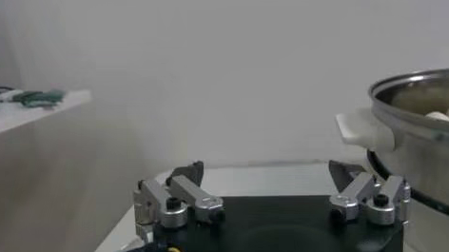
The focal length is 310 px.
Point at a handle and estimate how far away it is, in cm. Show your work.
Pixel: (365, 133)
Endpoints: (340, 130), (391, 130)
Size in pixels = 391 - 340 = 51 px
True size ≈ 4.7 cm
Depth = focal length × true size / size in pixels = 310 × 4.7 / 51 = 28.6 cm
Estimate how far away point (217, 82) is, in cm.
67.5
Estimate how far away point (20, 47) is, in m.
0.698
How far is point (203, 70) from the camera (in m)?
0.672
